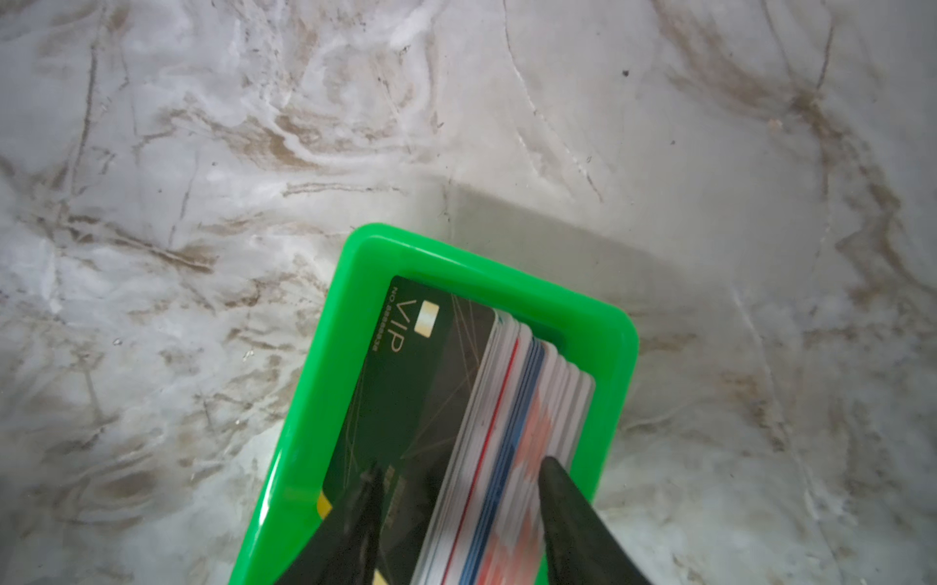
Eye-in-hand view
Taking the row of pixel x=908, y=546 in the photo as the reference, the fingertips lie above it.
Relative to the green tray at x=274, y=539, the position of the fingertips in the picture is higher.
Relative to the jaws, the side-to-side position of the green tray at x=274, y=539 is 0.06 meters left.
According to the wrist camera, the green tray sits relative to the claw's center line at 0.03 meters down.
